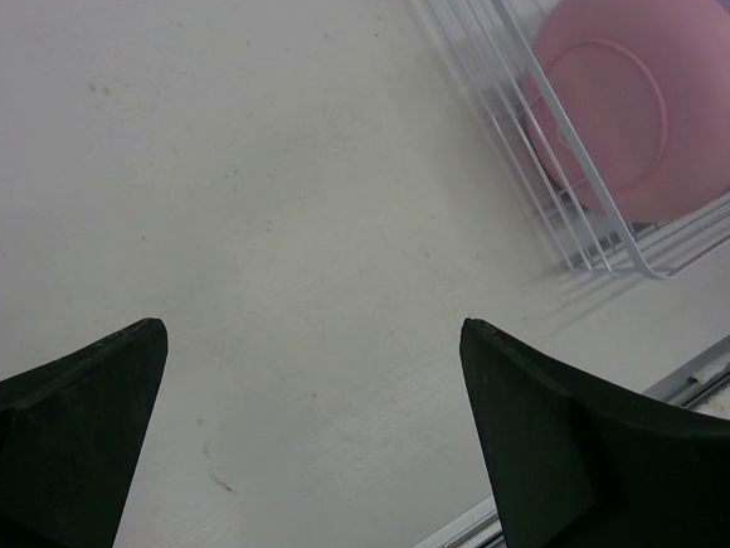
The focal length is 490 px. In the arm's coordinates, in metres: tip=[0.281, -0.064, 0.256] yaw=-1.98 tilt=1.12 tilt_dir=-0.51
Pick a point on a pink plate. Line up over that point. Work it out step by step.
Pink plate: pixel (633, 48)
Going straight down, the gripper lands at: (259, 365)
Error right in the picture: about 0.234 m
Error up in the picture: about 0.203 m
Picture right, in the arm's axes = (cos(yaw), sin(yaw)) = (cos(-1.98), sin(-1.98)) = (-0.398, -0.917)
Picture up, in the arm's axes = (-sin(yaw), cos(yaw)) = (0.917, -0.398)
Move = error right * picture right + error up * picture up = 0.234 * (-0.398, -0.917) + 0.203 * (0.917, -0.398) = (0.093, -0.295) m
Goal = tip + move = (0.281, -0.064) + (0.093, -0.295) = (0.374, -0.359) m
Length of the move = sqrt(0.093^2 + (-0.295)^2) = 0.309 m
Lined up already (within 0.02 m)? 0.309 >= 0.02, so no
